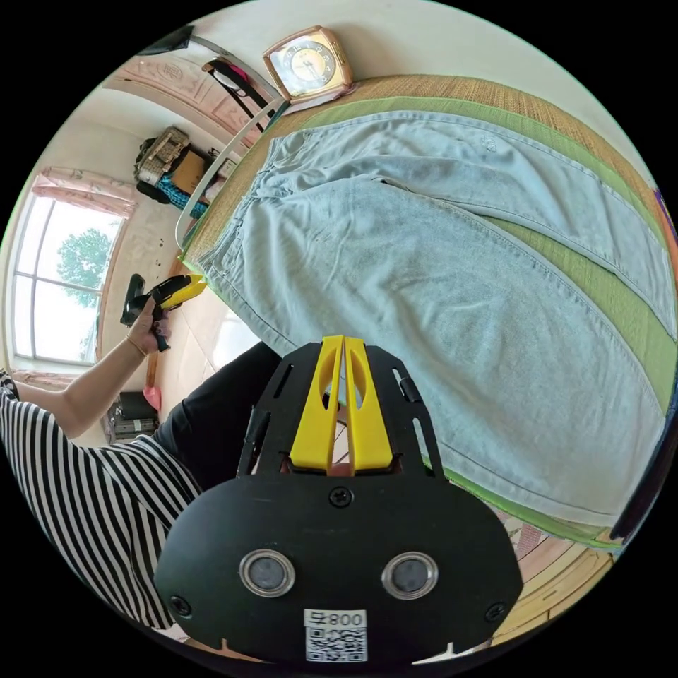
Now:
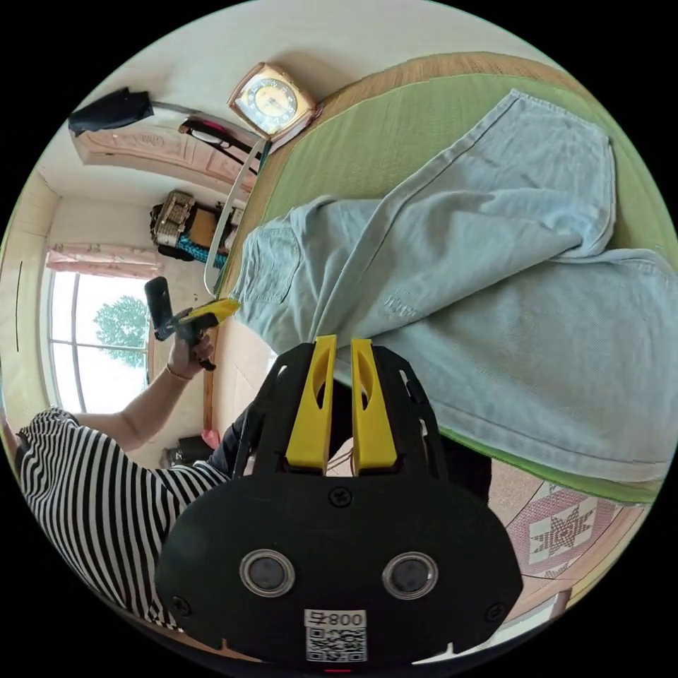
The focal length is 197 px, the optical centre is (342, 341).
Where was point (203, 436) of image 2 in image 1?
[144, 392]
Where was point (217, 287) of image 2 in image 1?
[188, 240]
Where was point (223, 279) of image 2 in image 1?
[196, 232]
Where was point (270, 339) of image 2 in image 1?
[236, 307]
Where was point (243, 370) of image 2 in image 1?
[195, 330]
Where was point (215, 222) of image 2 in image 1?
[202, 168]
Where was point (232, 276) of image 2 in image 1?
[207, 233]
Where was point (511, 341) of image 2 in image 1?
[475, 372]
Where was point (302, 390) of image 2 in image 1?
moved
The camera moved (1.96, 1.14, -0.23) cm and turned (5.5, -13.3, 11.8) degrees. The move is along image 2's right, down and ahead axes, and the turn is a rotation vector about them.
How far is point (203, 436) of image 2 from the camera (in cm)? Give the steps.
Match in image 1: (144, 392)
Lens distortion: too large to triangulate
Estimated depth ≈ 201.1 cm
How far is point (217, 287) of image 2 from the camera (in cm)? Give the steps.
Match in image 1: (188, 240)
Lens distortion: too large to triangulate
Estimated depth ≈ 57.1 cm
